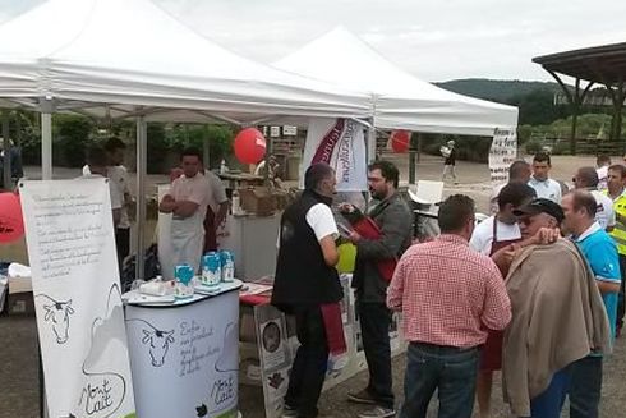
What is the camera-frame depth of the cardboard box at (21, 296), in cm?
682.4
